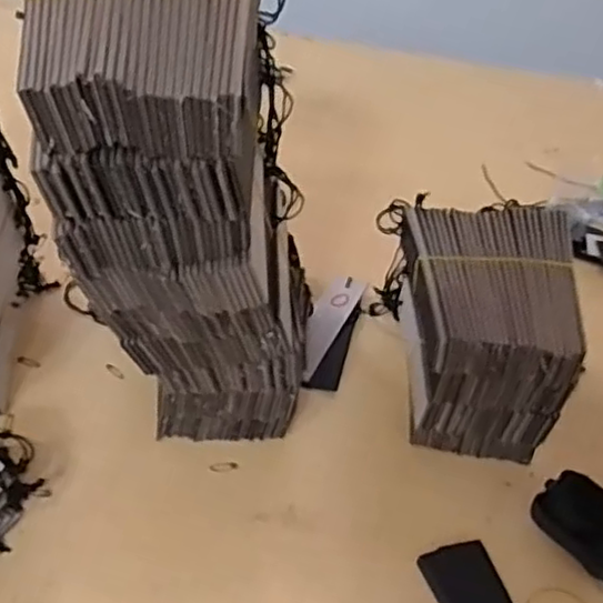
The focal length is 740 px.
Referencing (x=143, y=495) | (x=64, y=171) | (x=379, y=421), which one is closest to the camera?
(x=64, y=171)

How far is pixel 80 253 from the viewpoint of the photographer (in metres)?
0.36

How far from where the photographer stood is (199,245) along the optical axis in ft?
1.23

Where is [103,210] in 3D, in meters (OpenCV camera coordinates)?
(-0.093, -0.042, 0.350)

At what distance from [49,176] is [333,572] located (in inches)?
11.49

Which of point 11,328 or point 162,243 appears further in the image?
point 11,328

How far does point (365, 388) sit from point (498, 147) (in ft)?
1.38

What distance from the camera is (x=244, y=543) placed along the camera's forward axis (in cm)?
47.1

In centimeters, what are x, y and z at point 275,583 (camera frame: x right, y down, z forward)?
(-1.6, 17.8, 44.9)

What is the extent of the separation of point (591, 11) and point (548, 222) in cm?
132.4

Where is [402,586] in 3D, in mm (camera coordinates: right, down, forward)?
(63, 178, 450)

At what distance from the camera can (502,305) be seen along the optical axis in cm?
47.1

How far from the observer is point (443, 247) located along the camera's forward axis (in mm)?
512

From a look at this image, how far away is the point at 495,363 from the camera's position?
459mm

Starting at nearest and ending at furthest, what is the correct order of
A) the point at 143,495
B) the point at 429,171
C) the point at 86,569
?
the point at 86,569, the point at 143,495, the point at 429,171

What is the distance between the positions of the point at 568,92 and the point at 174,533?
2.664ft

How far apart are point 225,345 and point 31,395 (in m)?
0.19

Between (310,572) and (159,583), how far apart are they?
96 millimetres

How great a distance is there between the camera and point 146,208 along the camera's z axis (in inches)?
13.96

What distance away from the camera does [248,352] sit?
1.478 ft

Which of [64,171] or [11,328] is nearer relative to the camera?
[64,171]

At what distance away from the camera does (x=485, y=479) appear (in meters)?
0.53

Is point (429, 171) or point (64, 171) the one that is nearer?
point (64, 171)
